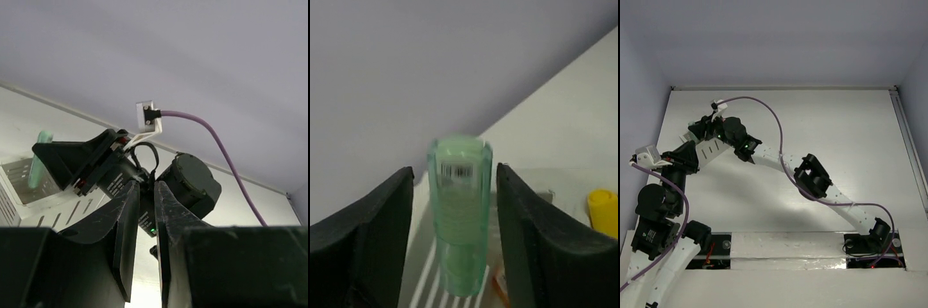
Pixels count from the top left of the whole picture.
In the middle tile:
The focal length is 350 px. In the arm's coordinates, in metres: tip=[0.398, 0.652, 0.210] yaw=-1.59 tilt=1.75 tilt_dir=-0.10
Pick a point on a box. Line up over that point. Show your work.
Box: pixel (438, 296)
Spot straight below the gripper: (454, 174)
Gap right in the picture ≈ -0.048 m
Gap up in the picture ≈ -0.011 m
Picture right, in the arm's axes = (cos(yaw), sin(yaw)) = (cos(-1.59), sin(-1.59)) = (-0.019, -1.000)
Picture up, in the arm's axes = (-sin(yaw), cos(yaw)) = (1.000, -0.019)
Move = gap right * picture right + gap up * picture up = -0.048 * (-0.019, -1.000) + (-0.011) * (1.000, -0.019) = (-0.010, 0.048) m
New position = tip + move = (0.398, 0.652) + (-0.010, 0.048) = (0.388, 0.700) m
Distance to move = sqrt((-0.010)^2 + 0.048^2) = 0.049 m
Lined up to begin with (within 0.02 m)? 0.049 >= 0.02, so no
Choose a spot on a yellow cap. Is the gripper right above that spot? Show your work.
Yellow cap: pixel (604, 212)
Spot straight below the gripper: (454, 174)
Gap right in the picture ≈ 0.052 m
Gap up in the picture ≈ -0.012 m
Picture right, in the arm's axes = (cos(yaw), sin(yaw)) = (cos(-1.59), sin(-1.59)) = (-0.019, -1.000)
Picture up, in the arm's axes = (-sin(yaw), cos(yaw)) = (1.000, -0.019)
Move = gap right * picture right + gap up * picture up = 0.052 * (-0.019, -1.000) + (-0.012) * (1.000, -0.019) = (-0.013, -0.052) m
New position = tip + move = (0.398, 0.652) + (-0.013, -0.052) = (0.385, 0.600) m
Distance to move = sqrt((-0.013)^2 + (-0.052)^2) = 0.054 m
Lined up (within 0.02 m)? 0.054 >= 0.02, so no
